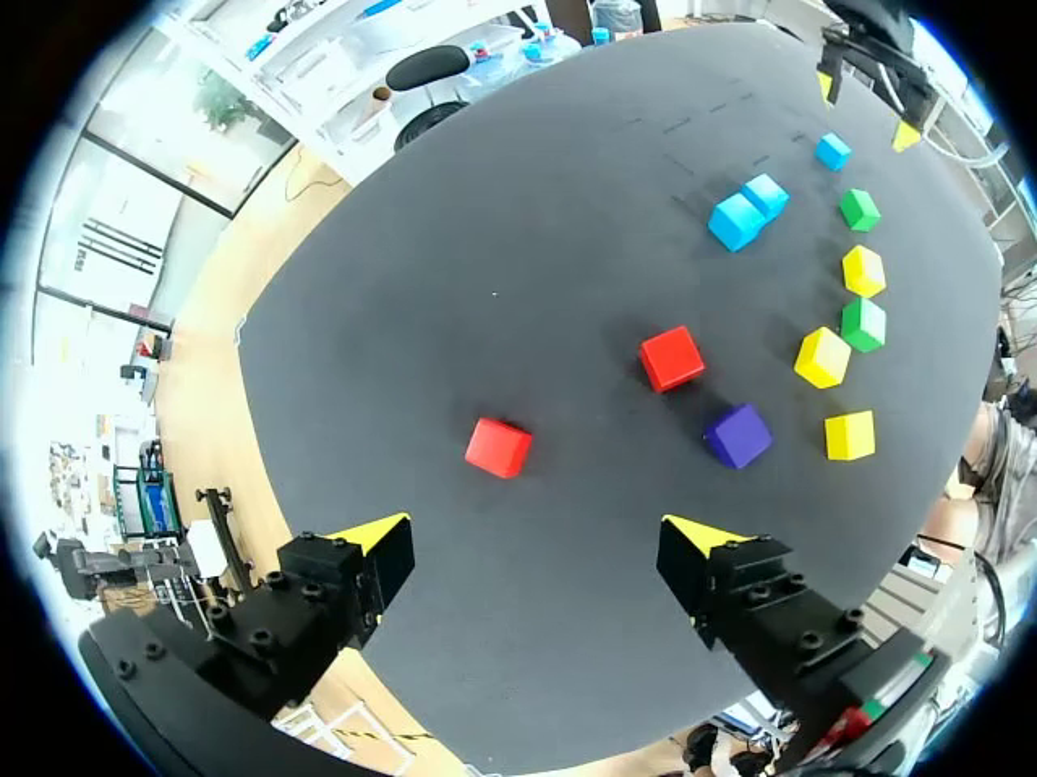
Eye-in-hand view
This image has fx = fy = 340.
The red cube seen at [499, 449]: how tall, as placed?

Around 30 mm.

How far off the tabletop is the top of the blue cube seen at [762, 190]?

Around 28 mm.

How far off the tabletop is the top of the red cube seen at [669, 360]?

Around 29 mm.

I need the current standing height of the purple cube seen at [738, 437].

Around 30 mm.

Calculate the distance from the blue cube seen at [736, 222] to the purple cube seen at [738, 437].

Around 152 mm.

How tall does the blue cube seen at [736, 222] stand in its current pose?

Around 29 mm.

